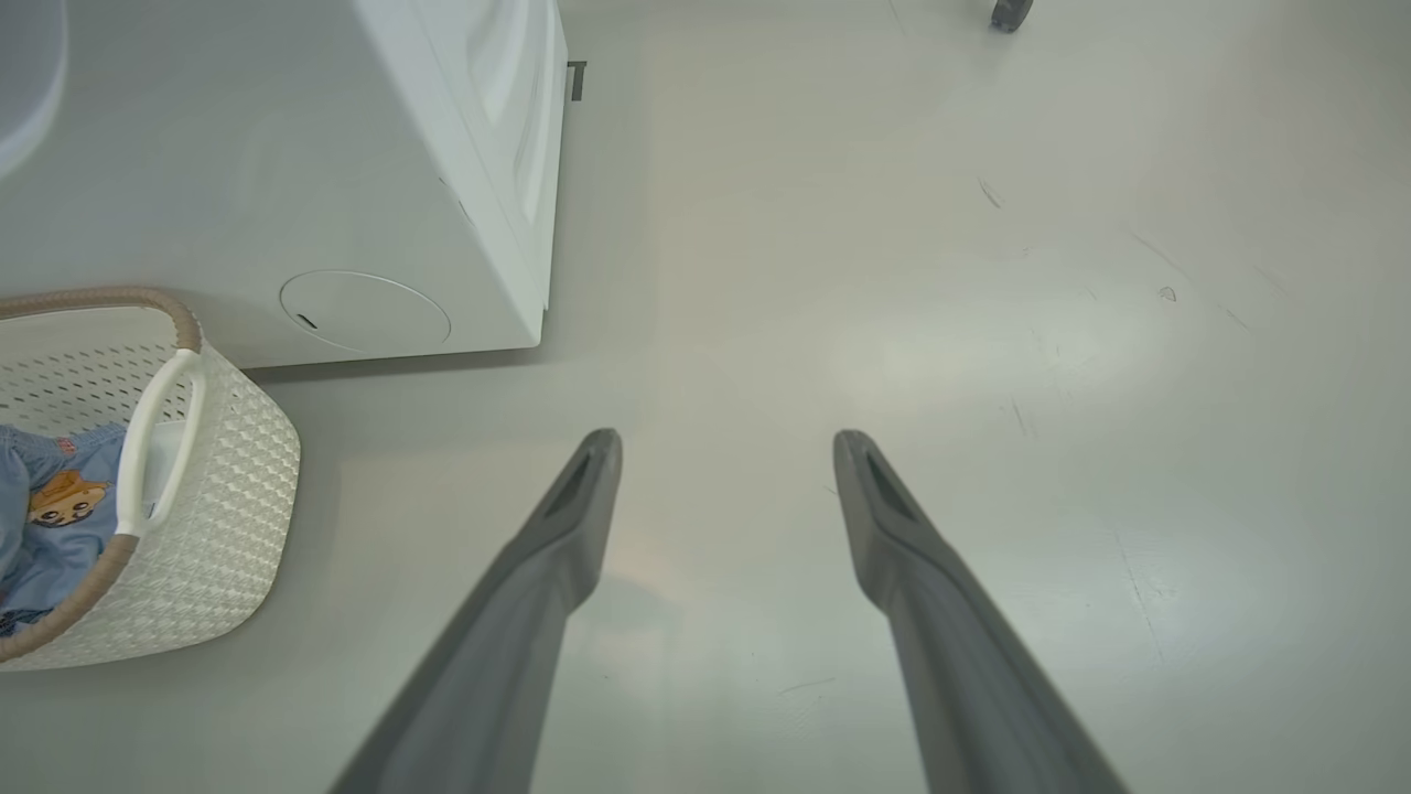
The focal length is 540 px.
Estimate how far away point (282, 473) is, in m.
0.399
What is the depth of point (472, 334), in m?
0.432
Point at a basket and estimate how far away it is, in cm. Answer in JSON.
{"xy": [110, 360], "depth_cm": 38.3}
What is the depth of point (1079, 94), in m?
0.647
